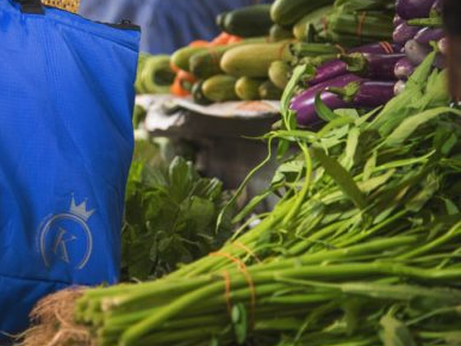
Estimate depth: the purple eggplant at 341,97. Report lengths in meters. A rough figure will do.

around 1.93m

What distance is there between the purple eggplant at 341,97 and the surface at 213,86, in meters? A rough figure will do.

around 0.54m

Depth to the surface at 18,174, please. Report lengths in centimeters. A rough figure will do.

around 162cm

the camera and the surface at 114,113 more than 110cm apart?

yes

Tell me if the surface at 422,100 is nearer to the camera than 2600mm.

yes

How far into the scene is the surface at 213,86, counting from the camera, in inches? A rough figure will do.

around 97in

